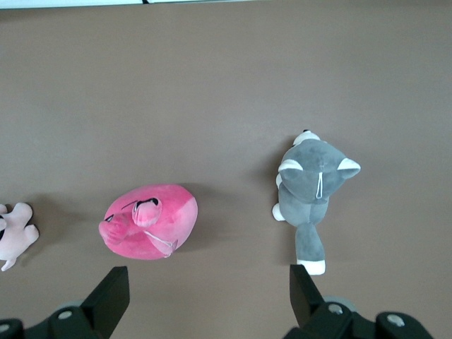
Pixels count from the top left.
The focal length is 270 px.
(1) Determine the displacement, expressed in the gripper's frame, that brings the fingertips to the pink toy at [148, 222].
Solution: left by 11.3 cm, then down by 5.5 cm, then forward by 26.9 cm
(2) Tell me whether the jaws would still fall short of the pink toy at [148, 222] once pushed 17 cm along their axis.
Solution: yes
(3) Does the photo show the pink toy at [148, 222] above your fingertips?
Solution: yes
